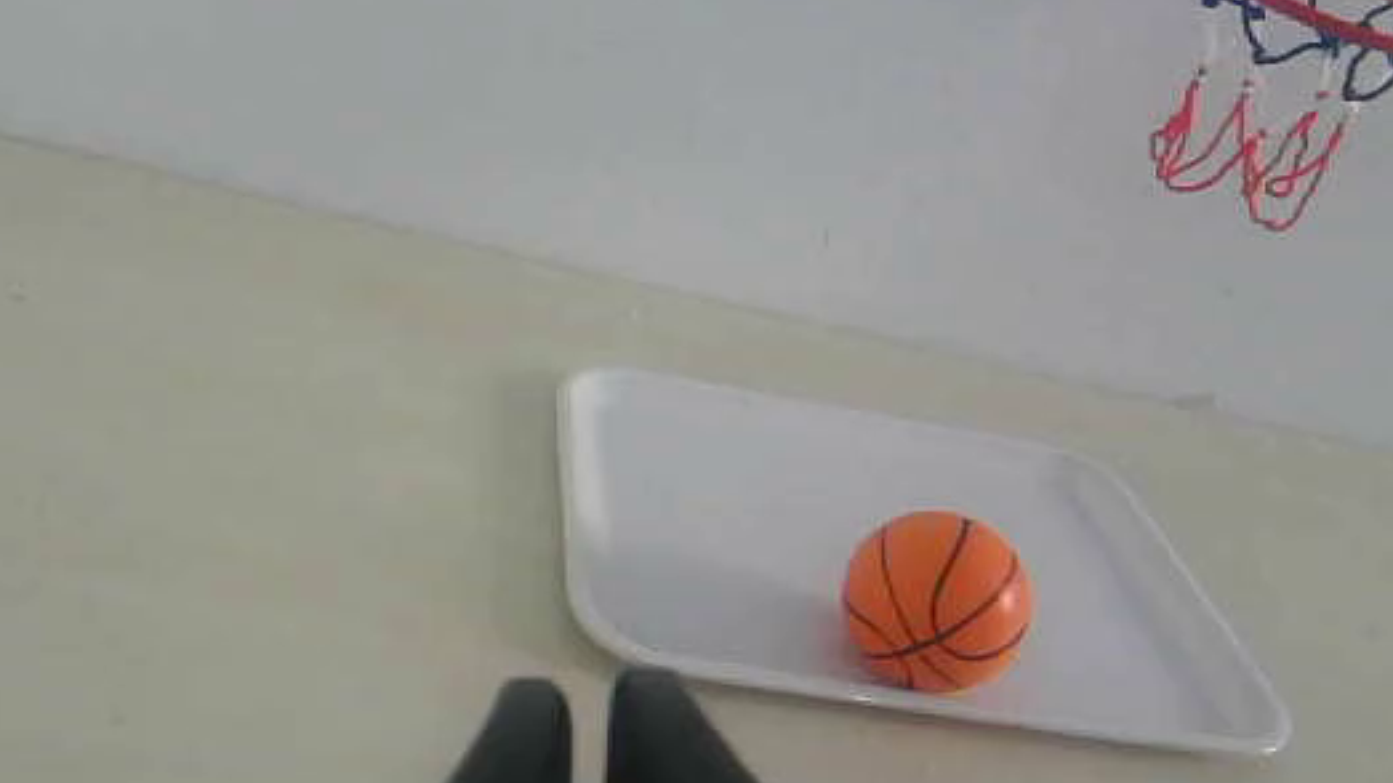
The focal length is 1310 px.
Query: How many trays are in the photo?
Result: Just one
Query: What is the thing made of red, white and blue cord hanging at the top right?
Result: It is the net of a basketball hoop.
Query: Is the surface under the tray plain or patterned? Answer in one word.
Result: Plain
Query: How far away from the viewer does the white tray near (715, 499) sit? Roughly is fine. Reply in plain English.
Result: Somewhere near 20 inches.
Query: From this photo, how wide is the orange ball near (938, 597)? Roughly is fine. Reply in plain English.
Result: Looks like 2 inches.
